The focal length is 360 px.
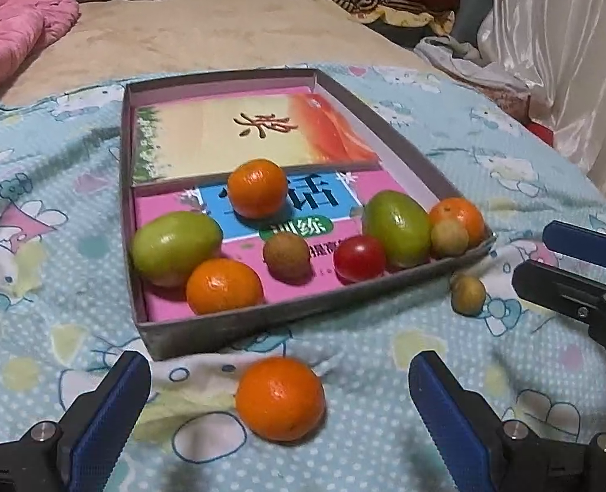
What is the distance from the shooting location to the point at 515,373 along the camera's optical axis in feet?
0.611

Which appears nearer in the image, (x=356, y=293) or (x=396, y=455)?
(x=396, y=455)

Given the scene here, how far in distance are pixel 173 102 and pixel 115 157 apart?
0.355 ft

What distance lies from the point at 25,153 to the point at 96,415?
0.319 meters

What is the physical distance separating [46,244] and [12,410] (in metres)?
0.119

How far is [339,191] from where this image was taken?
0.279 metres

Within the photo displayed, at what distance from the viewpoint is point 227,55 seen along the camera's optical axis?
20.03 inches

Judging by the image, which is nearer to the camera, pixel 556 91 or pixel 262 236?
pixel 262 236

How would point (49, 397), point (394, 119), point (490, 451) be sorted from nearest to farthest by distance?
point (490, 451)
point (49, 397)
point (394, 119)

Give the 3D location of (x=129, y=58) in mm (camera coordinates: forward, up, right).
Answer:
(479, 307, -275)

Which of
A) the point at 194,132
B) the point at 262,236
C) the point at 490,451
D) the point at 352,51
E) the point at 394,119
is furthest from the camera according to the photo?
the point at 352,51

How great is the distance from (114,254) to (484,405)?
211mm

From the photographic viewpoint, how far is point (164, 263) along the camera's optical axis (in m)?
0.174

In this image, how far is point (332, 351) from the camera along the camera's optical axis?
17.5 centimetres

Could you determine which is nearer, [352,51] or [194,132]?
[194,132]

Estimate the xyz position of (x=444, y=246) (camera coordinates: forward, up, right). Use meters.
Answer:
(0.199, 0.000, 0.082)

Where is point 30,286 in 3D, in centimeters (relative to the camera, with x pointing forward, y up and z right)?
(17.9, -2.4, -17.0)

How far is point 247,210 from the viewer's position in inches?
9.00

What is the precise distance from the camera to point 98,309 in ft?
0.574

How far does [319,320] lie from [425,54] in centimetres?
153.6

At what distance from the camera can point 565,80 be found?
116.0 cm

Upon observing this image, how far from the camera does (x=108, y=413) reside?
7.5cm

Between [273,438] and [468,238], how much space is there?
162 mm
